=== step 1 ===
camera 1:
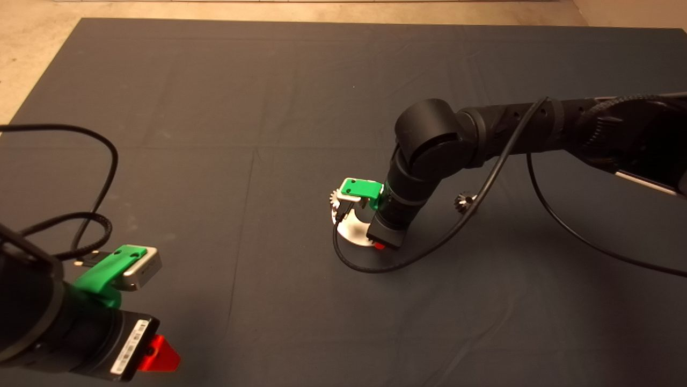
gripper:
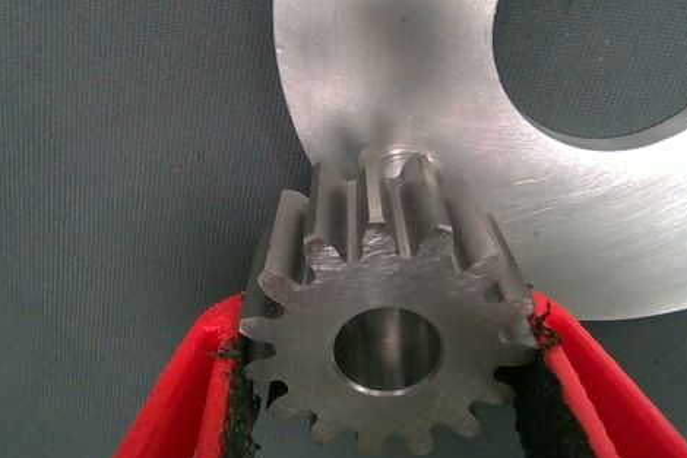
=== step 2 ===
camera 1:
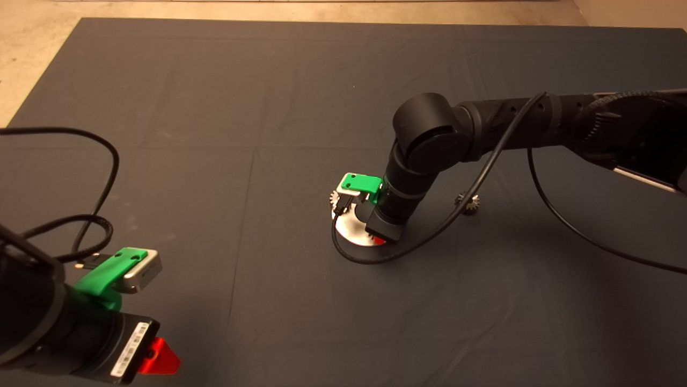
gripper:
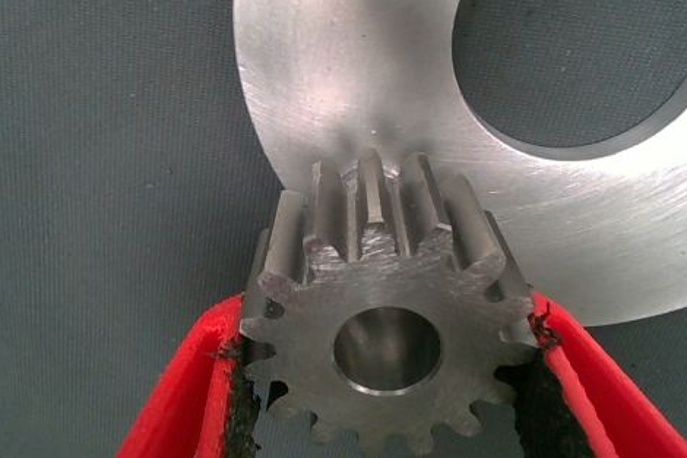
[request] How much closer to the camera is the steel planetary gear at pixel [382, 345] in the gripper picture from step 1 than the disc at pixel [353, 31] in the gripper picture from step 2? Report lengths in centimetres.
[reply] 2.3
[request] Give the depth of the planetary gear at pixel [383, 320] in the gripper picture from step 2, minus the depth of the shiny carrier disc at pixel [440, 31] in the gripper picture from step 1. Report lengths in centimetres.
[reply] -2.2
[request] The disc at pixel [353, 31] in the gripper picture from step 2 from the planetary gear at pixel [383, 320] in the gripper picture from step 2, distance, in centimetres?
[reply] 5.4
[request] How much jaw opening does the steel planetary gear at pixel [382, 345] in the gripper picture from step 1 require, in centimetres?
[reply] 3.9
